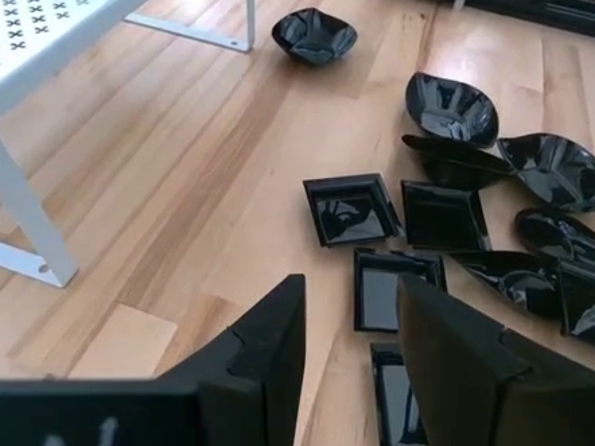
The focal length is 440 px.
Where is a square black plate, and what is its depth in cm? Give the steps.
Position in the image: (354, 214)
Edges: (313, 213), (392, 205)
Size in pixels = √((392 - 313)² + (213 - 205)²) = 79 px
Physical size ≈ 6.0 cm
Distance = focal length · physical size / size in pixels = 440 · 6.0 / 79 = 33.4 cm
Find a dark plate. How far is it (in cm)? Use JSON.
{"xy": [563, 174], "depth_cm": 35.4}
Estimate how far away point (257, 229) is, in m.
0.318
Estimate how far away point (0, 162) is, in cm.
20.4
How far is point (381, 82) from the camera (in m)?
0.452
